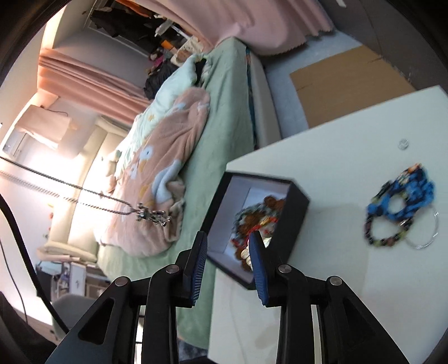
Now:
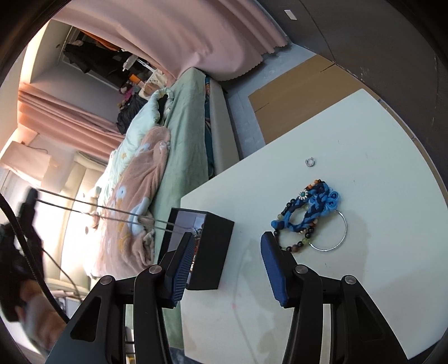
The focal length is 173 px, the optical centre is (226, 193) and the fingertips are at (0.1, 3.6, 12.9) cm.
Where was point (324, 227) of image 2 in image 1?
[418, 219]
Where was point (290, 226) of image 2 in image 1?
[389, 213]
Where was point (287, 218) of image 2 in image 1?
[386, 203]
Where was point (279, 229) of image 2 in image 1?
[375, 215]
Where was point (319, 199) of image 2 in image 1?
[419, 186]
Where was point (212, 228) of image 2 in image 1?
[293, 202]
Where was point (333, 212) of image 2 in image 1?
[428, 204]
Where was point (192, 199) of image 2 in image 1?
[247, 165]
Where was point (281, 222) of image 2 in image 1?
[379, 207]
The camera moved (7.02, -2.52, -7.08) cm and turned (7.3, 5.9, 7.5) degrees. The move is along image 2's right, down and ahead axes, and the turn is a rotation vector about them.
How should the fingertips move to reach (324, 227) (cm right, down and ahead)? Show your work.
Match in image 1: (418, 219)
Lens distortion: too large to triangulate
Depth ≈ 17.1 cm
Right of the camera ≈ 11.1 cm
Down from the camera ≈ 3.9 cm
From the fingertips = (right, down, depth) − fingertips = (11.1, 3.9, 17.1) − (0.1, 3.6, 12.9) = (11.0, 0.3, 4.2) cm
Would the fingertips close on that exact spot? no
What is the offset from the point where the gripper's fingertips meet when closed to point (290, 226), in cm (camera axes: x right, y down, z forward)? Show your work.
Match in image 1: (389, 213)
Lens distortion: too large to triangulate
Depth ≈ 19.2 cm
Right of the camera ≈ 7.5 cm
Down from the camera ≈ 3.9 cm
From the fingertips = (right, down, depth) − fingertips = (7.5, 3.9, 19.2) − (0.1, 3.6, 12.9) = (7.4, 0.3, 6.3) cm
Would the fingertips close on that exact spot? no
